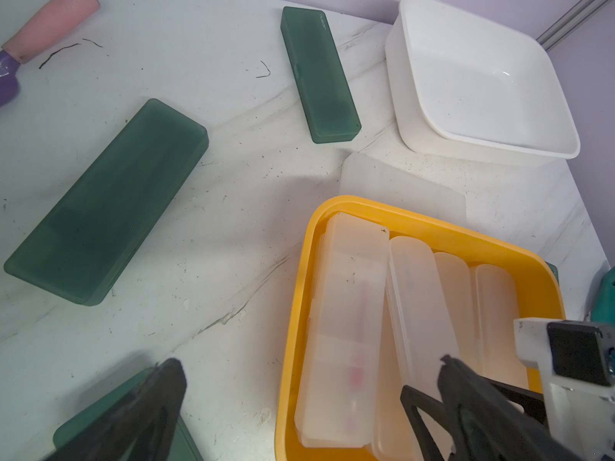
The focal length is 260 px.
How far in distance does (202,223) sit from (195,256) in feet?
0.113

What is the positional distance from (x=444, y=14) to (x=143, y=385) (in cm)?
58.6

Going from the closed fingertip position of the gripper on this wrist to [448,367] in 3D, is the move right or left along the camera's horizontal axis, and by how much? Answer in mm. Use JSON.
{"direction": "right", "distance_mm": 47}

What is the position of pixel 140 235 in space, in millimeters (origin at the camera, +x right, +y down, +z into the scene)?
(-161, 4, 256)

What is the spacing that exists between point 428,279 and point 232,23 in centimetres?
41.8

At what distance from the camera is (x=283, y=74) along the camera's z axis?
373 millimetres

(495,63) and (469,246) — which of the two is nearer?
(469,246)

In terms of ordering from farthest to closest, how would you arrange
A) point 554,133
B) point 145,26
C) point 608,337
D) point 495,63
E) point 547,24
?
point 547,24 → point 495,63 → point 554,133 → point 145,26 → point 608,337

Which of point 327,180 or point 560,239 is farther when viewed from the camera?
point 560,239

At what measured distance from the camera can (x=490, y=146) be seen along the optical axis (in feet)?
1.185

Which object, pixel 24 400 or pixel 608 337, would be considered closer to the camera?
pixel 608 337

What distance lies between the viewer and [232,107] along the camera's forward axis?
33.6 centimetres

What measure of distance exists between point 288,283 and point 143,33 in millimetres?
340

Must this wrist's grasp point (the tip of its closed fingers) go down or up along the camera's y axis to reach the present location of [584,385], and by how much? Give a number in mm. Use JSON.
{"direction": "down", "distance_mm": 38}

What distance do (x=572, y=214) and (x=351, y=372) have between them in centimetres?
57.8

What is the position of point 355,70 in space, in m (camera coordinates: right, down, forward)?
(0.079, -0.246, 0.418)

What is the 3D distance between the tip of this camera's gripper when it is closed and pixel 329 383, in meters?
0.158

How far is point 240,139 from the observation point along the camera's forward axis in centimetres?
32.8

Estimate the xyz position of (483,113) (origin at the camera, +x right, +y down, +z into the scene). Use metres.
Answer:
(0.342, -0.213, 0.487)

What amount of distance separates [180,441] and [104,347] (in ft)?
0.338

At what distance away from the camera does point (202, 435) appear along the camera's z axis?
0.798 ft

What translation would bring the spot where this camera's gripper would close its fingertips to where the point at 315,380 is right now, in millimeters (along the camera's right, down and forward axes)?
(3, 74, 132)

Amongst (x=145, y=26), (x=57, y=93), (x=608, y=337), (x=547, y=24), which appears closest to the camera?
(x=608, y=337)

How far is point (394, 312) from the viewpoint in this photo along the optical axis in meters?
0.270

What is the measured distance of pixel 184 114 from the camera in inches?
12.41

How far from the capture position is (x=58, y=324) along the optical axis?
9.24 inches

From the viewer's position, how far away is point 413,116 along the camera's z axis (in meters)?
0.361
